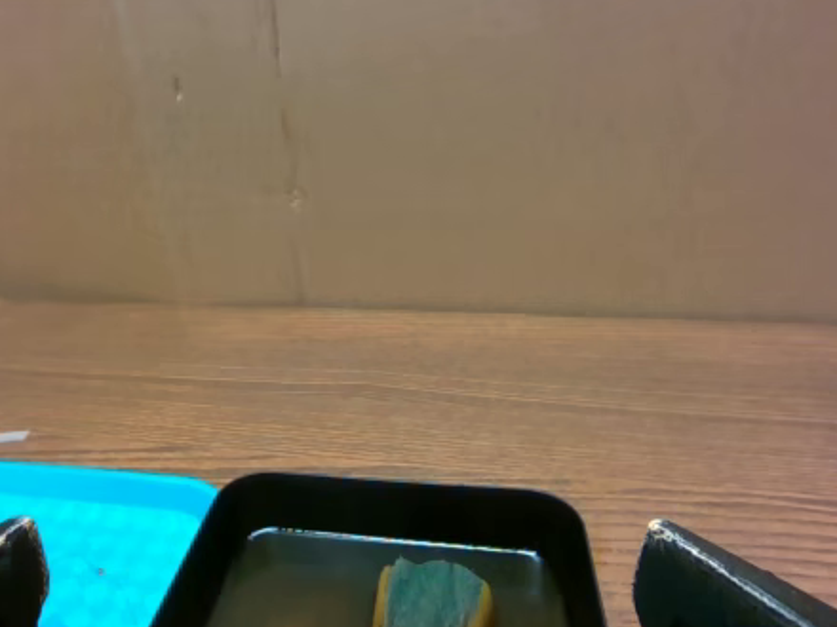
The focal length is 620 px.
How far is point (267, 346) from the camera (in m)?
0.58
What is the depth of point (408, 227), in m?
0.60
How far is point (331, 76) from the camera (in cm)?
55.2
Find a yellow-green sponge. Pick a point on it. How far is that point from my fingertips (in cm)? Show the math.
Where the fingertips would meet: pixel (335, 552), depth: about 9.5 cm
Yellow-green sponge: pixel (432, 605), depth: about 26.4 cm
Forward = object depth - fingertip depth = 26.4 - 9.5 = 16.9 cm
Right of the fingertips: about 4.1 cm
Down from the fingertips: about 8.5 cm
Straight-line distance = sqrt(forward^2 + right^2 + down^2) = sqrt(16.9^2 + 4.1^2 + 8.5^2) = 19.4 cm
